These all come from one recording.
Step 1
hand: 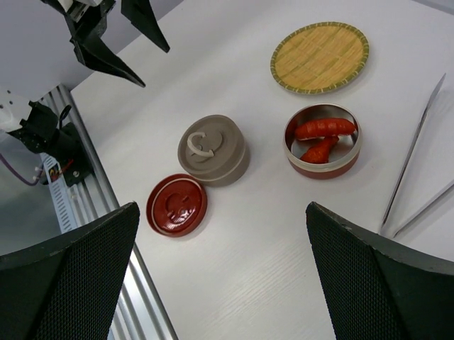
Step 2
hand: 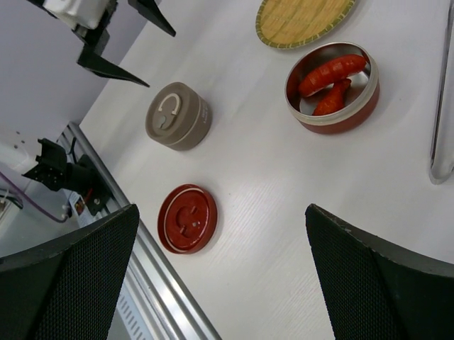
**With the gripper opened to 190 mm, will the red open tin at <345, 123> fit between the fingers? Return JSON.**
{"value": true}

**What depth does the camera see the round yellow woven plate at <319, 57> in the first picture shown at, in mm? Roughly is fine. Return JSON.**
{"value_mm": 536}

